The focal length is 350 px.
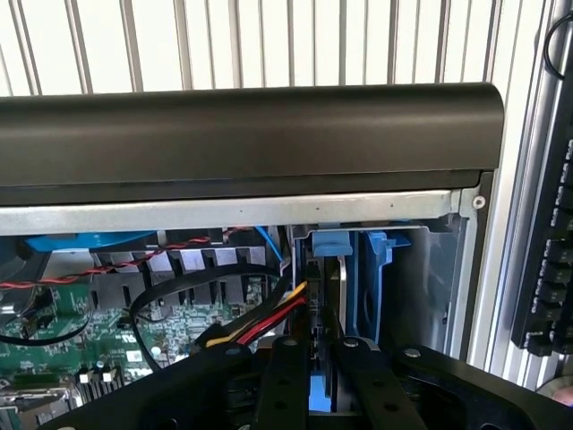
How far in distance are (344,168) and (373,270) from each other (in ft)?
0.271

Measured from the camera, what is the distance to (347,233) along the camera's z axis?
0.488ft

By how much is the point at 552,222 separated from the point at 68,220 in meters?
0.348

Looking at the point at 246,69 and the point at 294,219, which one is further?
the point at 246,69

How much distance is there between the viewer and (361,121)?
122 mm

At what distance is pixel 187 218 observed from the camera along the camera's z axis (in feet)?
0.427

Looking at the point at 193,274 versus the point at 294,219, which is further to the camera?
the point at 193,274

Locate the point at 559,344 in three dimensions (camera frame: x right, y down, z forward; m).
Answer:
(0.253, 0.117, 0.323)

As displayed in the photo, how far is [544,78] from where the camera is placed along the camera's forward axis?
0.930 ft

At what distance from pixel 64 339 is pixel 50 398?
0.070 metres

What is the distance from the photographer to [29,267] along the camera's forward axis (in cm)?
16.4

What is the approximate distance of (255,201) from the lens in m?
0.129

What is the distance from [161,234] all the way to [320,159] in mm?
113

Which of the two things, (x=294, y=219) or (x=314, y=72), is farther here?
(x=314, y=72)

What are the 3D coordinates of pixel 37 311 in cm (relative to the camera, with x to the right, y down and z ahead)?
(-21.4, 8.0, 30.0)

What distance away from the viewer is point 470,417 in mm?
84

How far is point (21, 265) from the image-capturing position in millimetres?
161
